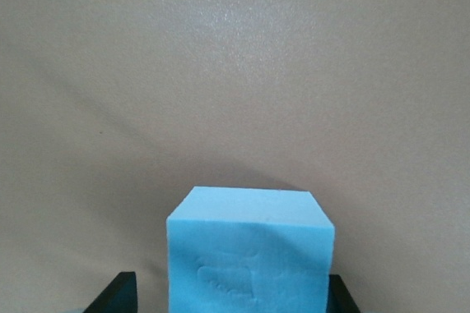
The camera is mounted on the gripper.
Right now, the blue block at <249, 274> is 2 in from the gripper tips.
